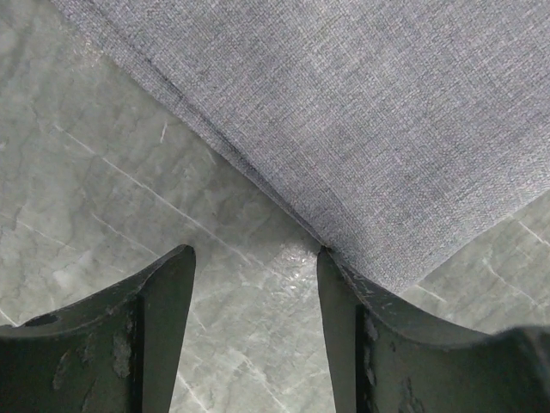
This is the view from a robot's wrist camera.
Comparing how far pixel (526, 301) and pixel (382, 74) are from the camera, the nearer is pixel (382, 74).
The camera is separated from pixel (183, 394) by 18.5 cm.
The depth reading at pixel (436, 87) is 13.1 cm.
